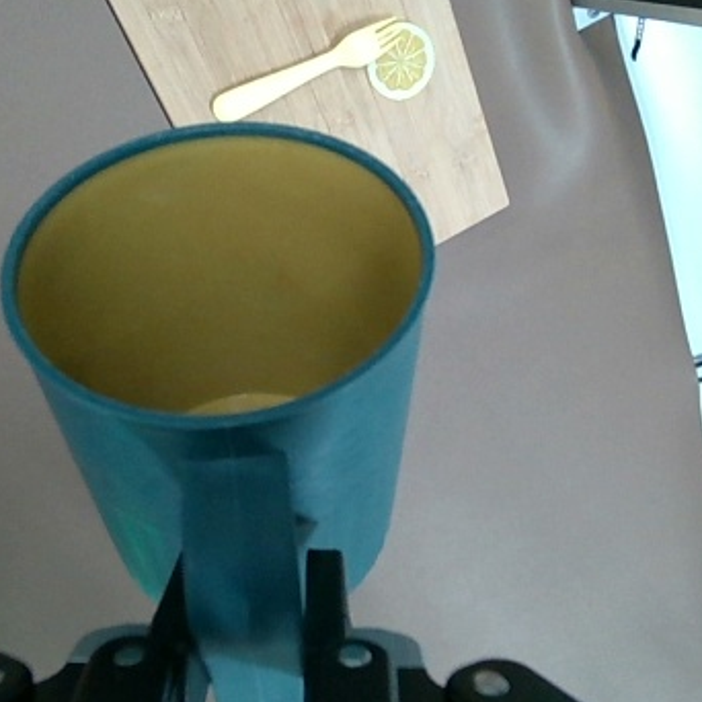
**Question:** A puck slides from the dark teal cup horizontally toward the left border of the image. Will it go over the image's central vertical line?
**Answer:** no

**Question:** Once the picture is rotated 180 degrees, which would have the smaller top-origin y pixel value, the dark teal cup or the handle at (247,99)?
**Answer:** the dark teal cup

**Question:** Someone says the dark teal cup is farther from the camera than the handle. Are they right?
**Answer:** no

**Question:** Using a heat-style depth colormap where near is light and far is dark, would the dark teal cup or the handle be the darker patch? Answer the handle or the dark teal cup.
**Answer:** the handle

**Question:** Moving sideways at a steady speed, the dark teal cup would exit the picture quickest by heading which way, right or left?
**Answer:** left

